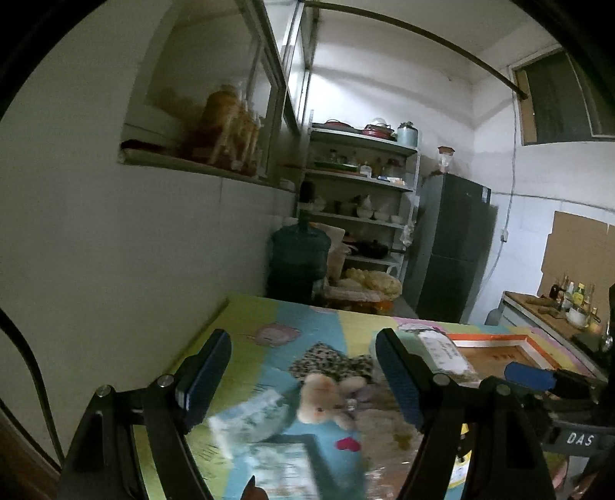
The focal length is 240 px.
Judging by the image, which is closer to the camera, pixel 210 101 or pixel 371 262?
pixel 210 101

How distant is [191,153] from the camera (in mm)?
344

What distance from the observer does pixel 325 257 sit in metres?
1.077

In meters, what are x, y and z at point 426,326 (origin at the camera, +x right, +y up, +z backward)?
(0.272, -0.130, -0.470)

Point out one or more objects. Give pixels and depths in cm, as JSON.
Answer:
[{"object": "leopard-print cloth", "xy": [331, 360], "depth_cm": 31.2}, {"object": "bright cartoon-print cover", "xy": [246, 312], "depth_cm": 46.2}, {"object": "small beige plush toy", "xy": [321, 400], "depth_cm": 21.8}]

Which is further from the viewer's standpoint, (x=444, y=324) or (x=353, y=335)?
(x=444, y=324)

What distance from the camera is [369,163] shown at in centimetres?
210.5

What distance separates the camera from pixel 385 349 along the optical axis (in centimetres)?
10.2

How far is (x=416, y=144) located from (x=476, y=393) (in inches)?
87.66

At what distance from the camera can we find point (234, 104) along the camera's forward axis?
0.339m

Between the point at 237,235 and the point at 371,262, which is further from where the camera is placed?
the point at 371,262

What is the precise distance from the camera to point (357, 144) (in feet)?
6.499

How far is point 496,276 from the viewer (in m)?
1.688

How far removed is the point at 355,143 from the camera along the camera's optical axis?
6.367 feet

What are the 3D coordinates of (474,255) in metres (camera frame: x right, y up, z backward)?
(1.604, 0.121, -1.814)

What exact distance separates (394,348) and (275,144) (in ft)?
4.179

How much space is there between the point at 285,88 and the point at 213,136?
1.017 meters

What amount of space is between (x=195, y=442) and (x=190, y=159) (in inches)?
16.23
